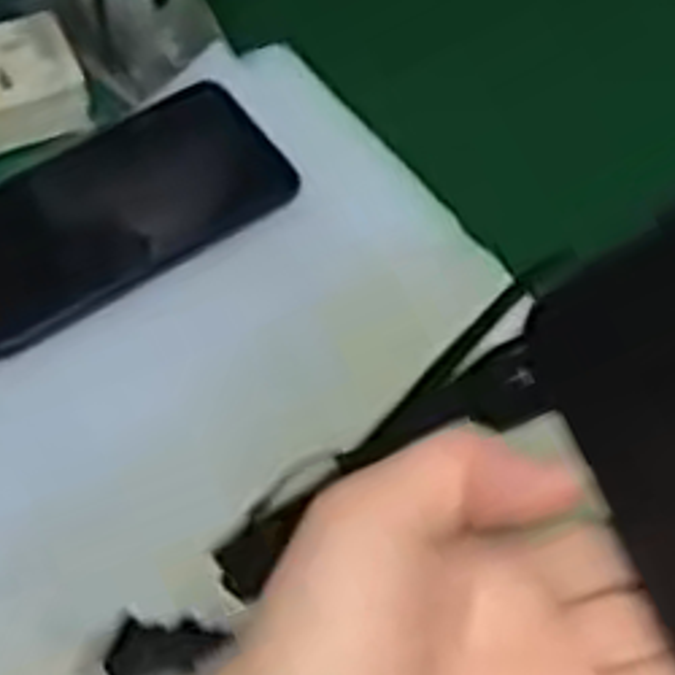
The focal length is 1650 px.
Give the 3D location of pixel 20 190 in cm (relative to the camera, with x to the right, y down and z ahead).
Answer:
(-13.9, -6.5, 72.0)

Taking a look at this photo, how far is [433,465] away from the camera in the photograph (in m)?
0.36

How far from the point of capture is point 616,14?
1002 mm

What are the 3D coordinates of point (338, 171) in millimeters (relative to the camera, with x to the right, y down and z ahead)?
(1, -73, 719)

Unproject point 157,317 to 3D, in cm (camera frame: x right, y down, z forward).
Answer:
(-7.5, -0.9, 69.2)

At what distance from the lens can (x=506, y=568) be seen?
39.6cm

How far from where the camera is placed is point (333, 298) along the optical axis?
0.70 m

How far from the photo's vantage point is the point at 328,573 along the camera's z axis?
0.35 meters

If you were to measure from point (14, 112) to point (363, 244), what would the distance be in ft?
0.56

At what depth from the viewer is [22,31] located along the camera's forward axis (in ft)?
2.46

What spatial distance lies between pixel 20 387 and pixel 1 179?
0.351 feet

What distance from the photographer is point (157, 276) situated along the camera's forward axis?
700mm

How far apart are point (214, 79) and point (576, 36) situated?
34.0cm

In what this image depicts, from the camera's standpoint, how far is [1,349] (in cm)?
68.2

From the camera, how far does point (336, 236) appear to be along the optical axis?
709 mm

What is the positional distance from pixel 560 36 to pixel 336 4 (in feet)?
0.46
